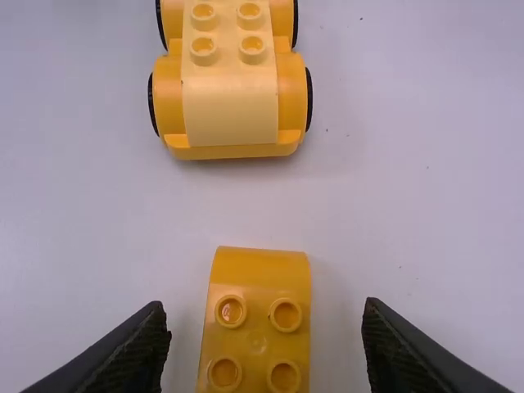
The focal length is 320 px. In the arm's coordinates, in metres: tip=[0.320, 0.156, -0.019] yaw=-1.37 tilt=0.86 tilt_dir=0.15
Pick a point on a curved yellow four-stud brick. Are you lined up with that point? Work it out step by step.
Curved yellow four-stud brick: at (256, 343)
Going straight down, the gripper lands at: (265, 317)
Offset right in the image ≈ -0.002 m
Offset up in the image ≈ -0.007 m
Image right, in the arm's axes = (cos(yaw), sin(yaw)) = (cos(-1.37), sin(-1.37)) = (0.199, -0.980)
Image up, in the arm's axes = (-sin(yaw), cos(yaw)) = (0.980, 0.199)
Move = offset right × image right + offset up × image up = -0.002 × (0.199, -0.980) + (-0.007) × (0.980, 0.199) = (-0.007, 0.001) m
Target = tip + move = (0.320, 0.156) + (-0.007, 0.001) = (0.313, 0.157) m
Distance to move = √((-0.007)² + 0.001²) = 0.007 m
Lined up (within 0.02 m)? 0.007 < 0.02, so yes
